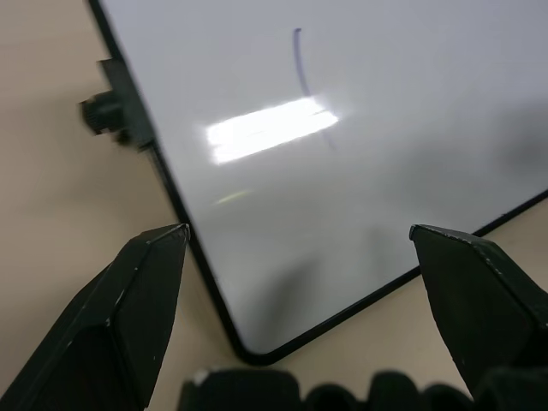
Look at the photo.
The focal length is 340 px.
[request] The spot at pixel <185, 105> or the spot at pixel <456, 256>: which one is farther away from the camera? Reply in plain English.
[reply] The spot at pixel <185, 105>, I'd say.
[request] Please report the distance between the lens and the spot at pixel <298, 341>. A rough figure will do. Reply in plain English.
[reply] Close to 129 millimetres.
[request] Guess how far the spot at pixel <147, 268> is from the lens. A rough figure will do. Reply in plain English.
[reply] Depth: 72 millimetres.
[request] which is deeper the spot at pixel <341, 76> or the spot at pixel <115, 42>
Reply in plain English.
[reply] The farther one is the spot at pixel <341, 76>.
